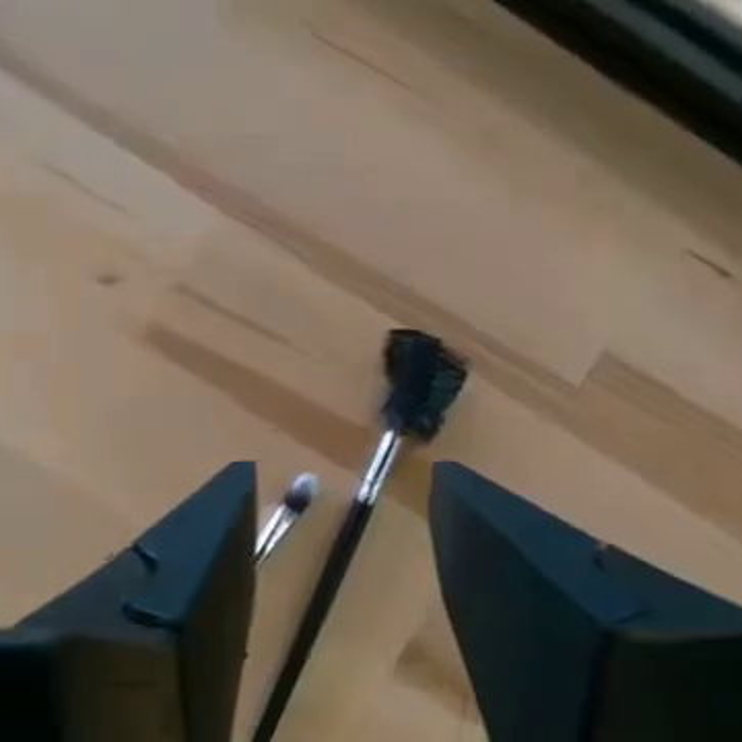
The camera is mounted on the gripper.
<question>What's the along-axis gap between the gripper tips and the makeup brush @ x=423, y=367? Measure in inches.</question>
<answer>Around 3 in.</answer>
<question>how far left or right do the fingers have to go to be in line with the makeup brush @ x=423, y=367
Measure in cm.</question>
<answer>Right: 3 cm.</answer>
